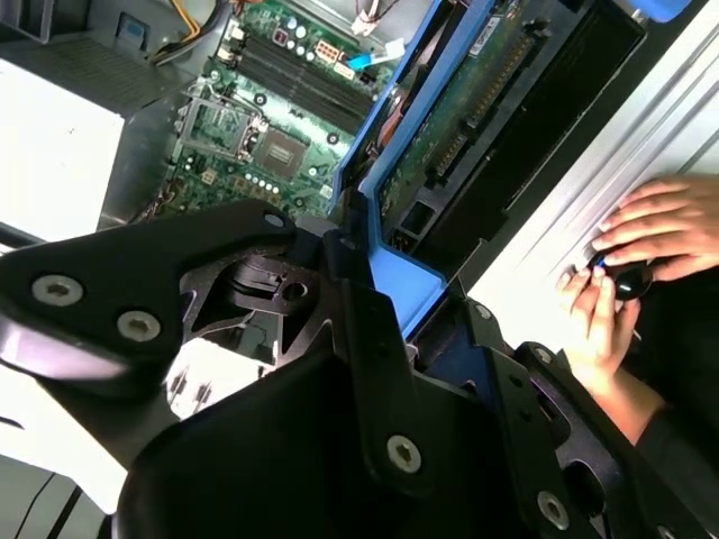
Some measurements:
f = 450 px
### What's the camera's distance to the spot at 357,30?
about 14.8 inches

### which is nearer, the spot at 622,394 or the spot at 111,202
the spot at 111,202

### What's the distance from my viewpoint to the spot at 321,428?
about 2.8 inches

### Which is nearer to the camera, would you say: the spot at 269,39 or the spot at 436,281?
the spot at 436,281

